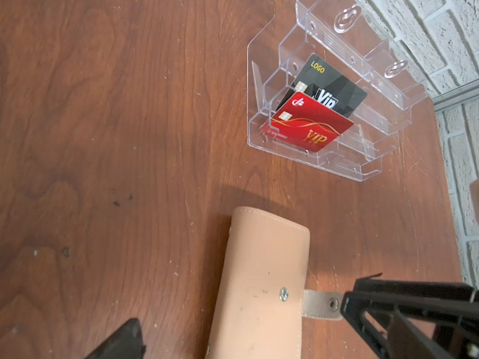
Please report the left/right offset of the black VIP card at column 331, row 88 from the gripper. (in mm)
right 60
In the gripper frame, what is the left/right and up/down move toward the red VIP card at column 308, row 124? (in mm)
right 41, then up 25
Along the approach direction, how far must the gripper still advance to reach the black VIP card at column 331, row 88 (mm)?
180
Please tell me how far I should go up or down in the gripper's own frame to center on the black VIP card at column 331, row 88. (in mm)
up 56
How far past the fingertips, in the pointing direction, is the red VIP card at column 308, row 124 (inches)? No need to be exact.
7
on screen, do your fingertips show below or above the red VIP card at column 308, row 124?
below
